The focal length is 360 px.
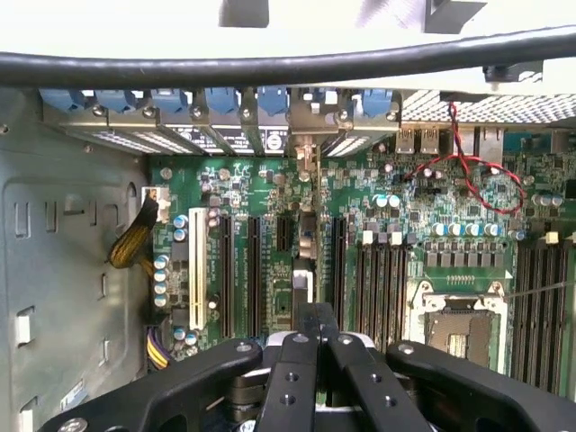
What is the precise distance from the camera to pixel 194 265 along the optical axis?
0.250m

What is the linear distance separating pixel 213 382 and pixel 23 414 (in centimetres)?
10.2

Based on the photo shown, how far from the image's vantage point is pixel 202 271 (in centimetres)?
25.0

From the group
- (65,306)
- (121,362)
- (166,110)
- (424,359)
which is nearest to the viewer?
(424,359)

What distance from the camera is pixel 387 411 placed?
0.073m

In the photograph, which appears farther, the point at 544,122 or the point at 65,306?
the point at 544,122

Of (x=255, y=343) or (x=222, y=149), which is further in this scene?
(x=222, y=149)

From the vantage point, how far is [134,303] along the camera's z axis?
24.5 centimetres

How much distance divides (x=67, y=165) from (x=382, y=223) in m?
0.203

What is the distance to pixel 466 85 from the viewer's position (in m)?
0.109

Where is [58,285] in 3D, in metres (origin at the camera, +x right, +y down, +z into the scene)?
(-0.105, 0.030, 0.161)

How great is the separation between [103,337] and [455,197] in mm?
256

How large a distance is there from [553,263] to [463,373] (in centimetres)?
23.6

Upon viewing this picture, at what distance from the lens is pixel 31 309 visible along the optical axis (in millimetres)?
143

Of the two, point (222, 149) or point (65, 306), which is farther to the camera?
point (222, 149)

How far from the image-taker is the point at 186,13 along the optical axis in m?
0.266

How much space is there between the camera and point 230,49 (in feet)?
0.343

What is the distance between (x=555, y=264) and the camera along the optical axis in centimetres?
26.8

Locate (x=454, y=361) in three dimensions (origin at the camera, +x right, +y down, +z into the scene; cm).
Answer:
(4.7, 3.9, 9.8)

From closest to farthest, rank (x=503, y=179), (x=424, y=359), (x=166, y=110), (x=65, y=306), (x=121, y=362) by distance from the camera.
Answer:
(x=424, y=359) → (x=166, y=110) → (x=65, y=306) → (x=121, y=362) → (x=503, y=179)

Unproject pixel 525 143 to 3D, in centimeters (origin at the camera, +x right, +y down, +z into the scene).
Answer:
(17.6, -5.7, 25.9)

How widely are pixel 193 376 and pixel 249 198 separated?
0.590 feet

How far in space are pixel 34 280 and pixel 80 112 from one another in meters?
0.072
